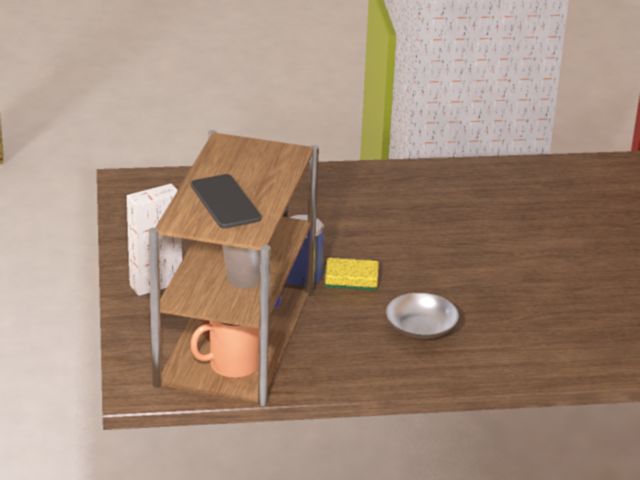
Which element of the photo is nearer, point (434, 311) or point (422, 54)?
point (434, 311)

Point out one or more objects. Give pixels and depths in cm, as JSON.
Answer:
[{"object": "phone", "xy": [225, 201], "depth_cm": 263.8}, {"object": "bowl", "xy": [422, 315], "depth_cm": 292.1}]

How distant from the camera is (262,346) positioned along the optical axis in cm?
263.6

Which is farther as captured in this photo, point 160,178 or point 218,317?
point 160,178

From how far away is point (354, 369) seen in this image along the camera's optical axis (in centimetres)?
279.0

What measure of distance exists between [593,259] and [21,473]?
4.243 ft

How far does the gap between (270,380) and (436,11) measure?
3.914 feet

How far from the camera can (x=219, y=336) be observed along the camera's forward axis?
2716 mm

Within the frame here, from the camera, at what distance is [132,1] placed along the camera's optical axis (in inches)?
216.89

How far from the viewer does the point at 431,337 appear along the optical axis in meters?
2.84

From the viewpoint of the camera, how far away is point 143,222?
287.4 centimetres

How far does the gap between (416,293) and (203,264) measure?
40.0 cm

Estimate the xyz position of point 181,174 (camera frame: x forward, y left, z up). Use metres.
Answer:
(3.307, 0.273, 0.129)

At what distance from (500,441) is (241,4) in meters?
2.31

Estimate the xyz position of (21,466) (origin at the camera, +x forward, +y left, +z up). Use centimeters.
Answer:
(354.4, 63.1, -47.9)

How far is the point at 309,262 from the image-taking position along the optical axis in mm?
2927

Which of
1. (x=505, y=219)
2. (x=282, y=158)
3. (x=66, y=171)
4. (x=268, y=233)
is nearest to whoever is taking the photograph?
(x=268, y=233)

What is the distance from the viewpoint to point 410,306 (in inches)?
115.23
